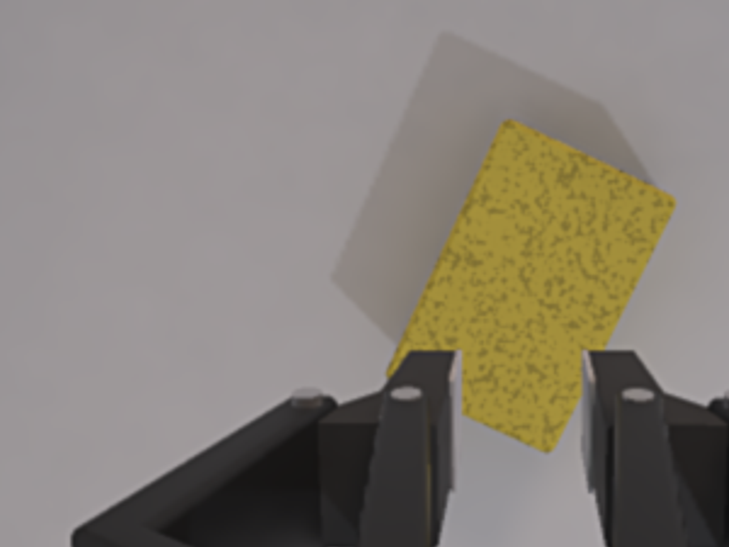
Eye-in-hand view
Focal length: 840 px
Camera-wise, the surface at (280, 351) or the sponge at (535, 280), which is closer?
Looks like the sponge at (535, 280).
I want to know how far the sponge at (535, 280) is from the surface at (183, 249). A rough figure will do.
Roughly 6 inches.
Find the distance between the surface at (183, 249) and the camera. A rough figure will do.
It's about 13 inches away.
